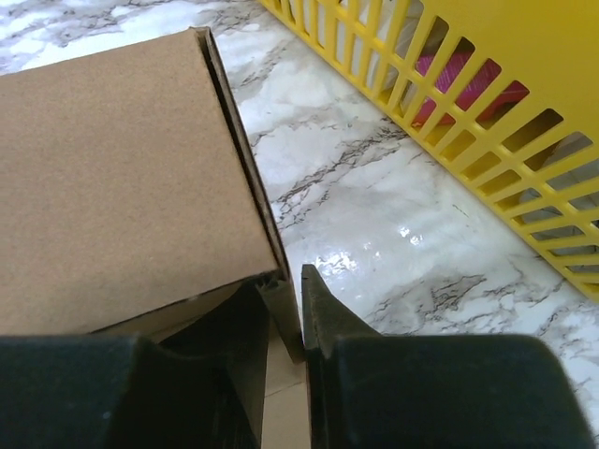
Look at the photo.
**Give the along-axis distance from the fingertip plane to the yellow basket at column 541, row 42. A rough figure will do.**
roughly 6 centimeters

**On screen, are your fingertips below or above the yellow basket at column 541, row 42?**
below

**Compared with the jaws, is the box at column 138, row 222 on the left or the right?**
left

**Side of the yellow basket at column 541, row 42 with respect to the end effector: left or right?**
right

